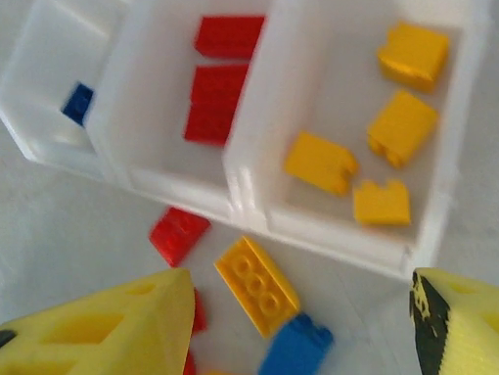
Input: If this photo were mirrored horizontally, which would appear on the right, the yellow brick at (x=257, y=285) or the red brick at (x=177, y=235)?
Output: the red brick
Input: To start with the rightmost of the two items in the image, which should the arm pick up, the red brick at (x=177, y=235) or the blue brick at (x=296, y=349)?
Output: the blue brick
